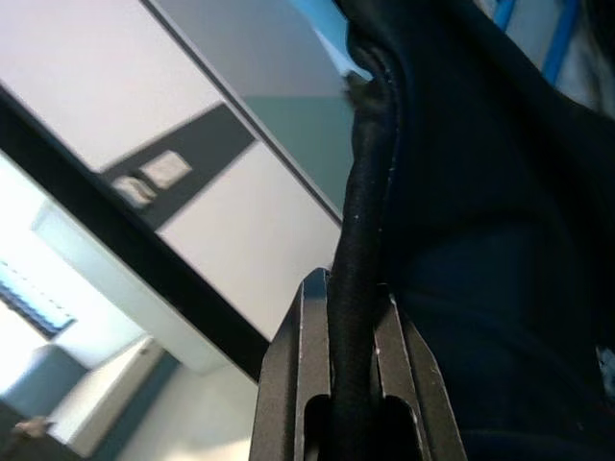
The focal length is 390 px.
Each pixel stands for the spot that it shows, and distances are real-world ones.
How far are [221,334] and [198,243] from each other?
257mm

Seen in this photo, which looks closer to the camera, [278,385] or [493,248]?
[278,385]

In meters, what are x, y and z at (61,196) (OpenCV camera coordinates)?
(-0.605, -0.080, 0.952)

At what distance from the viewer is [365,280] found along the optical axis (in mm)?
77

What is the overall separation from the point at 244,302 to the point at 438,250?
39.50 inches

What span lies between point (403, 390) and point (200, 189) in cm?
114.8

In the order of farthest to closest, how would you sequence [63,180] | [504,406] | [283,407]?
1. [63,180]
2. [504,406]
3. [283,407]

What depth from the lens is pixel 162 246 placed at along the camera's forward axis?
0.977 meters

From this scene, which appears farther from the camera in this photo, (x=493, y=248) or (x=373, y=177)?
(x=493, y=248)

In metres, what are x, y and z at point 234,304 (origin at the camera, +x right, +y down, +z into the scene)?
(-0.198, 0.203, 1.041)

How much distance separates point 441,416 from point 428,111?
2.85 inches

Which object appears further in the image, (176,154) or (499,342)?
(176,154)

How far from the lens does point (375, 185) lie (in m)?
0.081

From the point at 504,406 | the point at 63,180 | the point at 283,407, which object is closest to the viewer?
the point at 283,407

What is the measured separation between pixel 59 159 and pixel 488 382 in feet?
3.477

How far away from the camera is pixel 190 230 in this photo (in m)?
1.053

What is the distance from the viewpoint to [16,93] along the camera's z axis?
2.931 ft

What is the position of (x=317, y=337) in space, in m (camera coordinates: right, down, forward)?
(0.002, 0.020, 0.072)

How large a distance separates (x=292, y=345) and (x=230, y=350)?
1082 mm

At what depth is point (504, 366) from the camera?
0.307 ft

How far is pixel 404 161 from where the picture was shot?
0.303 ft

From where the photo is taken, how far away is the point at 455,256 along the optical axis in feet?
0.345

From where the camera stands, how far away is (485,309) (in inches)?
3.84
